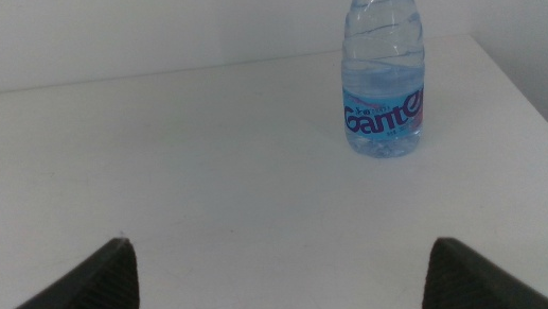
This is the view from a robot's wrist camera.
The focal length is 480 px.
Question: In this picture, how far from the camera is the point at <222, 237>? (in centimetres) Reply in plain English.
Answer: The point at <222, 237> appears at a camera distance of 35.3 cm.

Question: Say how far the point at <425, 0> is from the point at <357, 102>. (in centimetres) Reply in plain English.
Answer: Between the point at <425, 0> and the point at <357, 102>, the distance is 26.9 cm.

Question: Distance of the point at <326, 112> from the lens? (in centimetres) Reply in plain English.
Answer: From where the picture was taken, the point at <326, 112> is about 49.5 cm away.

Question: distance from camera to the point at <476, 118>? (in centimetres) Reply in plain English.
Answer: The distance from the camera to the point at <476, 118> is 45.1 cm.

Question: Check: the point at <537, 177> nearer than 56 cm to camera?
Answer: yes

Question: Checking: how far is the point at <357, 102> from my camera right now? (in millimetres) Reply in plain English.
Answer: The point at <357, 102> sits 391 mm from the camera.

